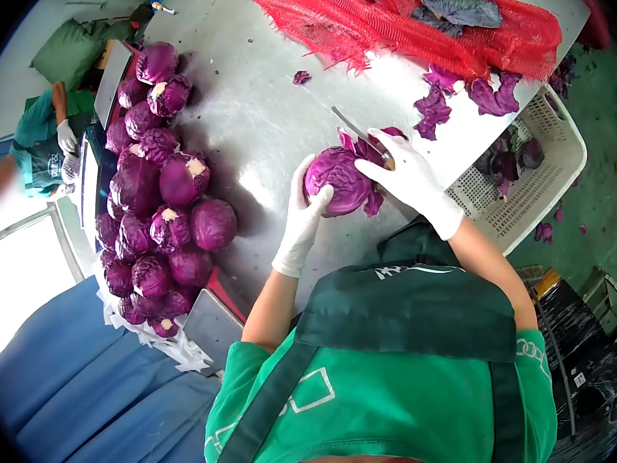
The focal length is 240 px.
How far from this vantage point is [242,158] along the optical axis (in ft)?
1.598

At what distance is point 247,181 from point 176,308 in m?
0.422

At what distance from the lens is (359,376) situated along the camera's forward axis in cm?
16.5

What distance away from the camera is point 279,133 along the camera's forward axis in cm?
43.8

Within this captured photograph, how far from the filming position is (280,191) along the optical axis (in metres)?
0.492

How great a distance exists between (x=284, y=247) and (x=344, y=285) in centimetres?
14.3

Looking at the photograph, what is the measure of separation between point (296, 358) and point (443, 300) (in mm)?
155

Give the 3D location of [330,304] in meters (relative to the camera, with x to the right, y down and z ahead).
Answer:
(0.023, 0.076, 0.238)

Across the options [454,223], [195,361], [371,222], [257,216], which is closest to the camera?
[454,223]

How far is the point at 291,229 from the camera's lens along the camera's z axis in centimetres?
36.1

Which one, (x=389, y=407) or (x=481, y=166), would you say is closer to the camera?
(x=389, y=407)

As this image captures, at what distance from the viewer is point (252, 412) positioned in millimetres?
157

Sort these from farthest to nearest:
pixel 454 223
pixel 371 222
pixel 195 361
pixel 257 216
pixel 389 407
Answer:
pixel 195 361, pixel 257 216, pixel 371 222, pixel 454 223, pixel 389 407

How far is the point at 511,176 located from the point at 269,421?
850 mm

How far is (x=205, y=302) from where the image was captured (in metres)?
0.520

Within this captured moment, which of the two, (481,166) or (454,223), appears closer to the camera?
(454,223)

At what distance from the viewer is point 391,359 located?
16.8 cm

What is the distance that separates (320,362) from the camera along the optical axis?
18.9cm

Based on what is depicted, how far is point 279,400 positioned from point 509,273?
0.302 metres

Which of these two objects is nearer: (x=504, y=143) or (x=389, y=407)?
(x=389, y=407)

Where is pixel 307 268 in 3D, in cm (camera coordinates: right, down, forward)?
(-0.2, 8.2, 52.5)

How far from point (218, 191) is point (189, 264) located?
0.188m

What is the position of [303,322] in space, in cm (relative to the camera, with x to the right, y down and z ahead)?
(-0.6, 9.7, 24.1)
